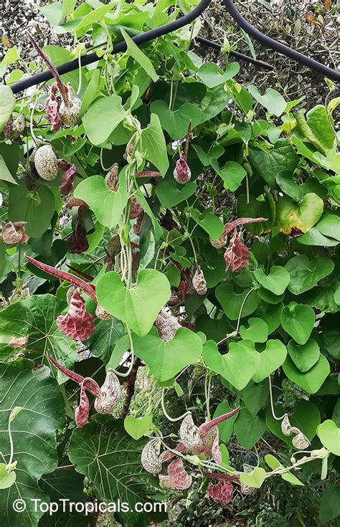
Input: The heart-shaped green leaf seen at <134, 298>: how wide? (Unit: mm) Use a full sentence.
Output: For the heart-shaped green leaf seen at <134, 298>, the width is 92 millimetres.
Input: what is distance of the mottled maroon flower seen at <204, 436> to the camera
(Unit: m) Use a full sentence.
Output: The depth of the mottled maroon flower seen at <204, 436> is 1.15 metres.
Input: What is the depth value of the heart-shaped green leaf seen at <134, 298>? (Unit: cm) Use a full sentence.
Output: From the lens, the heart-shaped green leaf seen at <134, 298> is about 104 centimetres away.
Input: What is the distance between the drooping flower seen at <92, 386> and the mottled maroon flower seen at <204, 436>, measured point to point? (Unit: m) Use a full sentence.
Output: The distance from the drooping flower seen at <92, 386> to the mottled maroon flower seen at <204, 436> is 0.19 metres.
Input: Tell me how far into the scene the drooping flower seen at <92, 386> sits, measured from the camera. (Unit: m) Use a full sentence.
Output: The camera sees the drooping flower seen at <92, 386> at a depth of 1.09 metres.
